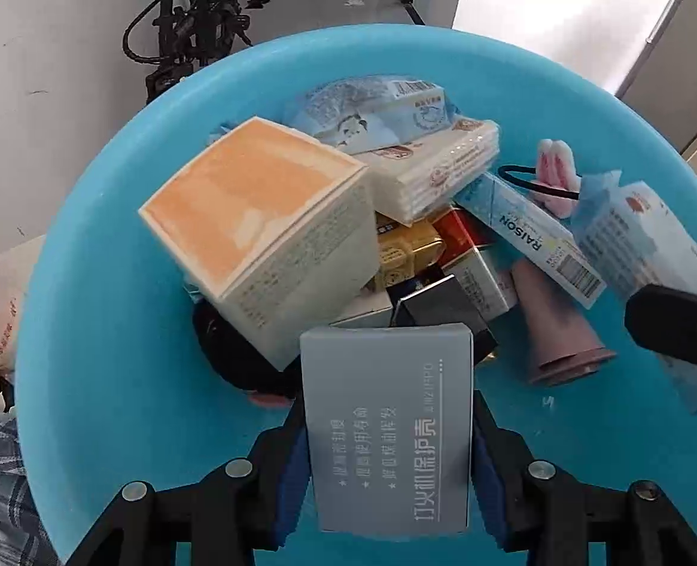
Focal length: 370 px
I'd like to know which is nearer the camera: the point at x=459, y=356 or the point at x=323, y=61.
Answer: I'd say the point at x=459, y=356.
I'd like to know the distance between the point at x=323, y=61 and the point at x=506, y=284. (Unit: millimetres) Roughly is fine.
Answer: 145 mm or so.
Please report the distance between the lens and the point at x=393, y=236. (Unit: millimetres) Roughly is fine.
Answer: That's 161 mm.
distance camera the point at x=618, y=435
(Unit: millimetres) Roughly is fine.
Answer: Looks like 136 mm.
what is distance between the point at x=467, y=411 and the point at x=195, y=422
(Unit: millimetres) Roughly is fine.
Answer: About 121 mm, straight-line.
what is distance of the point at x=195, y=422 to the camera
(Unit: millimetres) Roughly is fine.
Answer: The depth is 149 mm.
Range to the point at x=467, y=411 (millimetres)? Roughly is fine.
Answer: It's roughly 90 mm from the lens.
